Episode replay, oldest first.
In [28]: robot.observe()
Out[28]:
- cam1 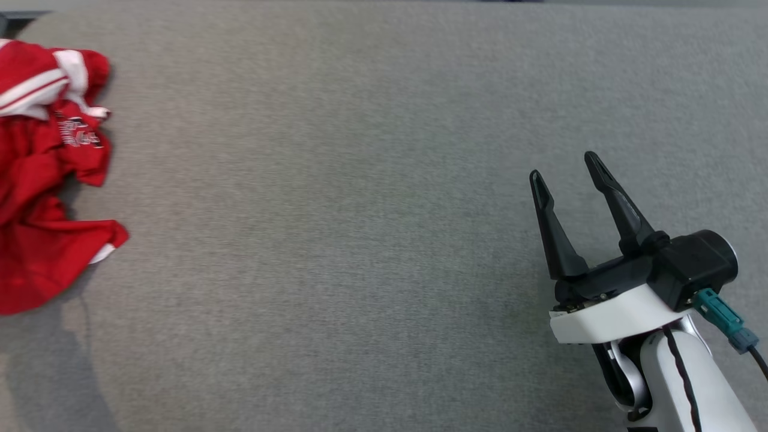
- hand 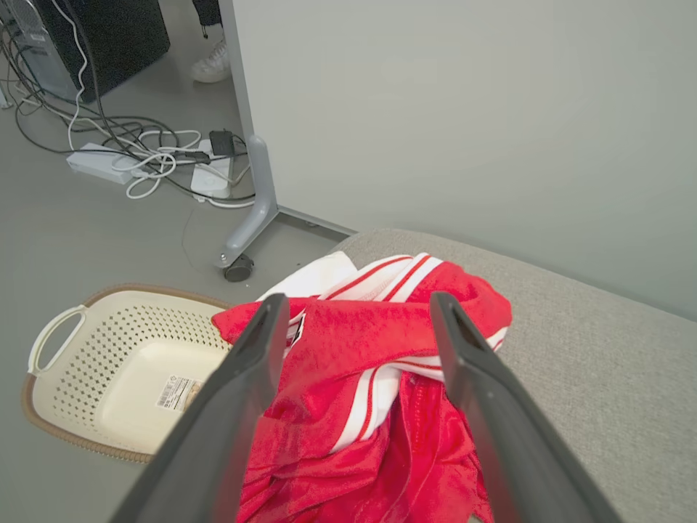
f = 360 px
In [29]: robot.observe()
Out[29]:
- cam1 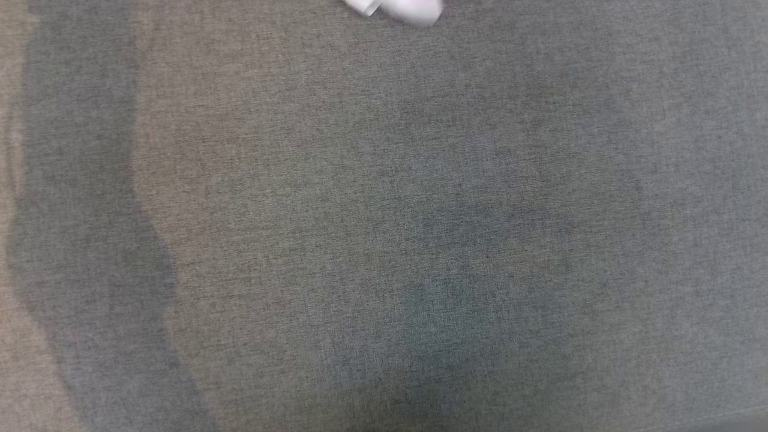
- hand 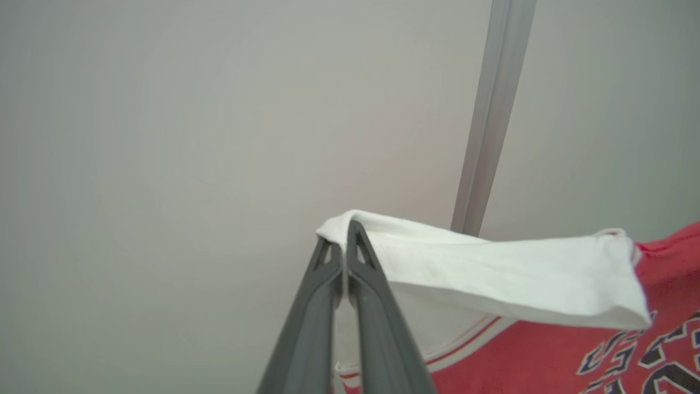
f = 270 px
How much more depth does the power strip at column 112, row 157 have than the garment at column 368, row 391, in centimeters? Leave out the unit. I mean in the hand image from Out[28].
82.7
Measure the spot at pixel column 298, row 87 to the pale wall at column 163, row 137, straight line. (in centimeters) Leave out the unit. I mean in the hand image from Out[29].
13.0
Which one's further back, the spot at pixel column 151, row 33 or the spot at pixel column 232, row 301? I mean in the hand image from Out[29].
spot at pixel column 232, row 301
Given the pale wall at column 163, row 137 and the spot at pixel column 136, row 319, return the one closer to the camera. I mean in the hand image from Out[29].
pale wall at column 163, row 137
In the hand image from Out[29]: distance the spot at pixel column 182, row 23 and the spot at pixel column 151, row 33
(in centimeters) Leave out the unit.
2.8
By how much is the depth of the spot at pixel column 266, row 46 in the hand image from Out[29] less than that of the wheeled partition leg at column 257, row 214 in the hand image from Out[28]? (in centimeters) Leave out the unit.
52.3
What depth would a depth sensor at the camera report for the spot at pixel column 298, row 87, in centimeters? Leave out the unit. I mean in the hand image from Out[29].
25.1
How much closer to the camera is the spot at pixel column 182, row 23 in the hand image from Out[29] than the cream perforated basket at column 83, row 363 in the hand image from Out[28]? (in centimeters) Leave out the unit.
29.9
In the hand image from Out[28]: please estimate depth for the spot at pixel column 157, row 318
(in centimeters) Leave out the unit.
59.1
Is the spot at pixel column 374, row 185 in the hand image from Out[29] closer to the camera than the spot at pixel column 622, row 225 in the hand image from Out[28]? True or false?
true
